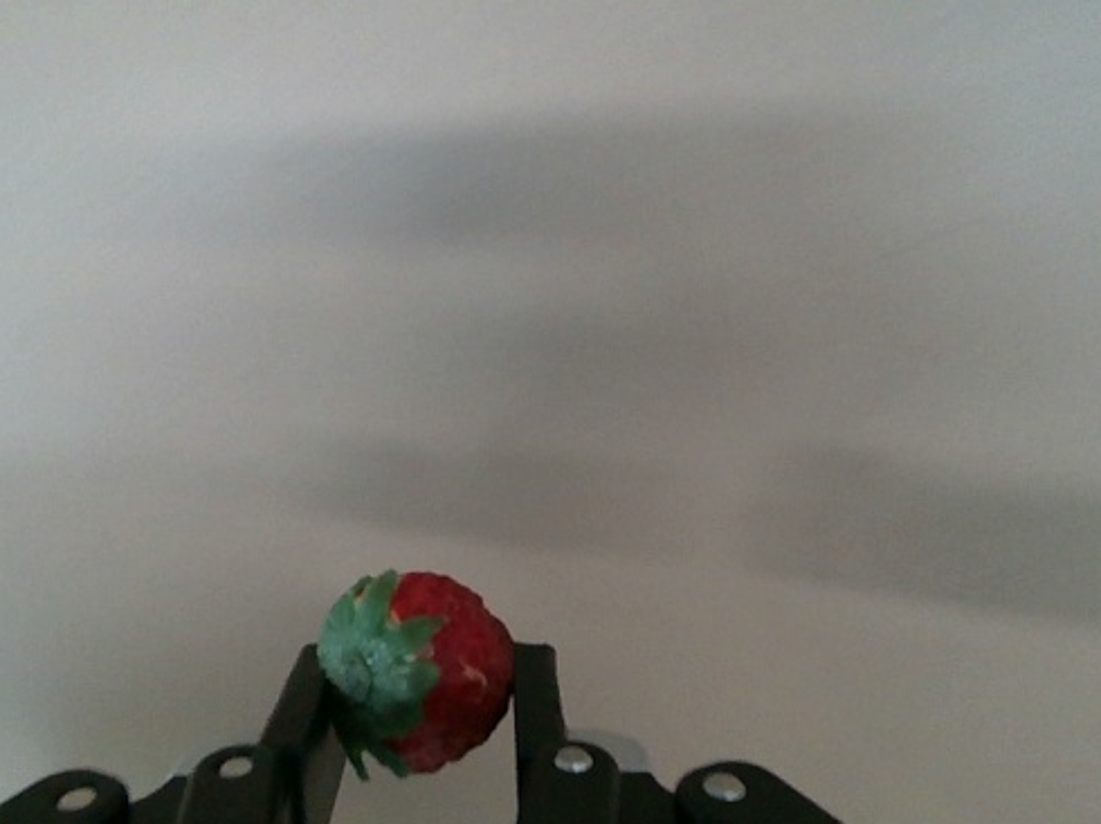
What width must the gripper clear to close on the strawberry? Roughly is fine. about 3 centimeters
